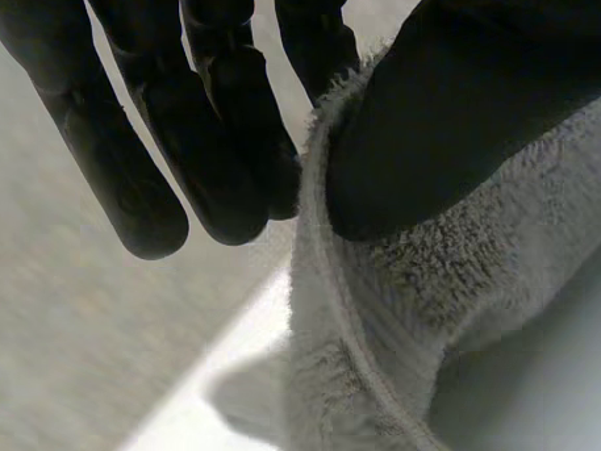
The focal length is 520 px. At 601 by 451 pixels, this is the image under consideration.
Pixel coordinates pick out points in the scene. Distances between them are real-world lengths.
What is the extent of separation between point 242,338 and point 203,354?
0.083 m

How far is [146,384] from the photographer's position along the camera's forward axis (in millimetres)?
622

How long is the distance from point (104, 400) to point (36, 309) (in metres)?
0.134

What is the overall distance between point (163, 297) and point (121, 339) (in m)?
0.070

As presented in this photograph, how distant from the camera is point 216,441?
447mm

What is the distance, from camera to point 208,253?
65.6 centimetres

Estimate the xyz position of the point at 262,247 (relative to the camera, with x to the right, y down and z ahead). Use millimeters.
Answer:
(-51, 30, 681)

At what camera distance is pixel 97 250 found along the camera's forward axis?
1.996 ft

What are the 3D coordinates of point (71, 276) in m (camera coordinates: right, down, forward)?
(-0.268, 0.060, 0.596)

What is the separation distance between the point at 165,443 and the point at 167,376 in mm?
117

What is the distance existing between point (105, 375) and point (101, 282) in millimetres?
112

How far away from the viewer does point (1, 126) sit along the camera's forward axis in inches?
22.67

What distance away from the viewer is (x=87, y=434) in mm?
595

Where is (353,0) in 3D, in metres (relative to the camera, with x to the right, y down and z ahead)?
(0.074, -0.318, 0.745)

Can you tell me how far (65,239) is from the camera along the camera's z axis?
596 millimetres

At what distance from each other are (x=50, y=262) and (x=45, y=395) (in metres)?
0.154

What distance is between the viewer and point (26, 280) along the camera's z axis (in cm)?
57.9

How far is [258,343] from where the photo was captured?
55.0cm
